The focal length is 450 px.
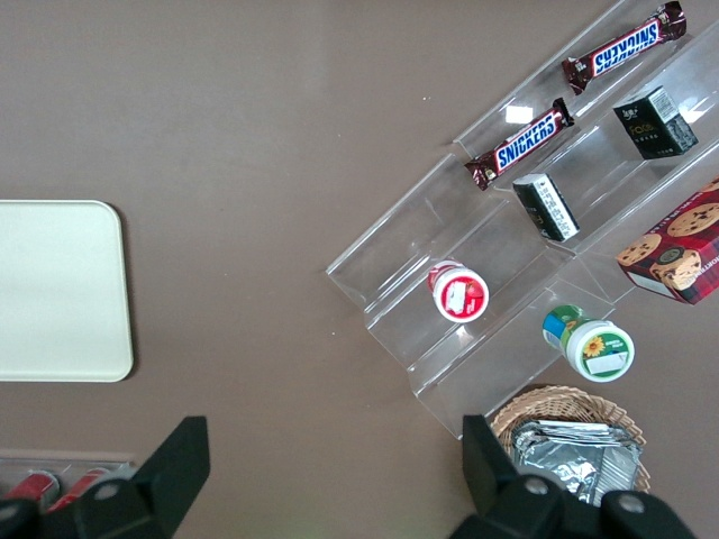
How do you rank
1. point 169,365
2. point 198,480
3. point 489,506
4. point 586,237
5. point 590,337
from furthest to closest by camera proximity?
1. point 169,365
2. point 586,237
3. point 590,337
4. point 198,480
5. point 489,506

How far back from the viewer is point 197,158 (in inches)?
23.31

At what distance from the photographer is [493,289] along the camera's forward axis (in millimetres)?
610

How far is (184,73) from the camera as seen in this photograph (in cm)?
57.3

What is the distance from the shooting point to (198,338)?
0.634 metres

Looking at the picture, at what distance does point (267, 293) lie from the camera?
0.621m

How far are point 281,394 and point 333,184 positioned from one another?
0.310 meters

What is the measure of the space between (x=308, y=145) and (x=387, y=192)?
121 millimetres

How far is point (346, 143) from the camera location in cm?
58.6

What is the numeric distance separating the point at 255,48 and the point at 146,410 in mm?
525

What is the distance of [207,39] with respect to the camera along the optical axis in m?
0.565

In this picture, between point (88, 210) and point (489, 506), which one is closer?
point (489, 506)

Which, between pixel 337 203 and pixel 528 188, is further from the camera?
pixel 337 203

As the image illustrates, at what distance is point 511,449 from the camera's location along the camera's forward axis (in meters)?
0.592

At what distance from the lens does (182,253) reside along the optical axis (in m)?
0.615

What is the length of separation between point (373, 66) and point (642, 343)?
52.8cm

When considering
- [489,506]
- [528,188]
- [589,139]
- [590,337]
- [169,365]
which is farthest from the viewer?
[169,365]

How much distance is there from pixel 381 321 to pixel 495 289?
16.4 cm

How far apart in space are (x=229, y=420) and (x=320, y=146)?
1.354ft

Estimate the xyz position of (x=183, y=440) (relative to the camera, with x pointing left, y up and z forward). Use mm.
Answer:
(50, -48, 124)

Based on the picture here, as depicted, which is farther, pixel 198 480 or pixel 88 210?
pixel 88 210

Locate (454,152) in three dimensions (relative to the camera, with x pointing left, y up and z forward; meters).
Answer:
(-0.115, 0.150, 0.584)

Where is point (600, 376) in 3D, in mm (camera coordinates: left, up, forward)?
(-200, -94, 382)
